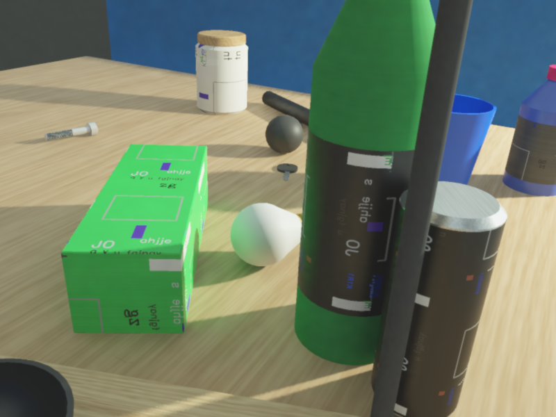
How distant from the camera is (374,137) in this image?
278mm

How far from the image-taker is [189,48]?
1.22m

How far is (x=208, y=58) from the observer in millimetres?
818

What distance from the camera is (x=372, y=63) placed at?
0.27 meters

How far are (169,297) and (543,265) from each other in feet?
1.10

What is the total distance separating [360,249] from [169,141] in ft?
1.59

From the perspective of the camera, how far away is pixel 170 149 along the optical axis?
512mm

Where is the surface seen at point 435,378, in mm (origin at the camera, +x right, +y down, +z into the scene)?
(86, 93, 286)

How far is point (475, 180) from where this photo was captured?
0.65 meters

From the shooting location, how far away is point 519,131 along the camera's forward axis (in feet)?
2.00

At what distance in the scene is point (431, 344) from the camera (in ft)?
0.91

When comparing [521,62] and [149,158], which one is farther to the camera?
[521,62]

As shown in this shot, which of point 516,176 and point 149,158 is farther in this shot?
point 516,176

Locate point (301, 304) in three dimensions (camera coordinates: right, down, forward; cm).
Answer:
(1.6, 6.5, 35.4)

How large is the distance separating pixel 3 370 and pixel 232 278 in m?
0.19

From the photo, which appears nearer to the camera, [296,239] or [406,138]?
[406,138]

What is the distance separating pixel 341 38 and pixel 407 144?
66mm
